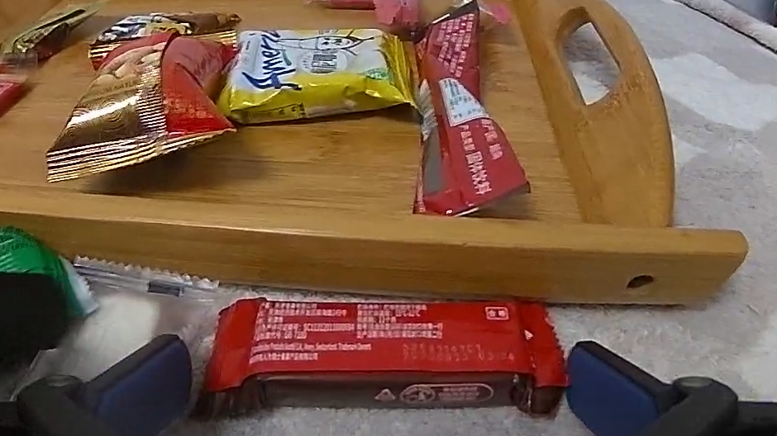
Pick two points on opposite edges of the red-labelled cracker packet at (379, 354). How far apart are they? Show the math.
True size ~ 2.7 cm
Edge pixels: (379, 301), (380, 406)
Apparent size = sqrt((380 - 379)**2 + (406 - 301)**2) = 105 px
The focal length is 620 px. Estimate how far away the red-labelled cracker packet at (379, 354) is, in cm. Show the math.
Depth = focal length * true size / apparent size = 620 * 2.7 / 105 = 15.9 cm
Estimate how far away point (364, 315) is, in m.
0.16
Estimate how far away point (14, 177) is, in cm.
20.6
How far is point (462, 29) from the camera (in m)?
0.27
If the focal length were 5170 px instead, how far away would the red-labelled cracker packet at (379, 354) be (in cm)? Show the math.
Depth = focal length * true size / apparent size = 5170 * 2.7 / 105 = 132.9 cm
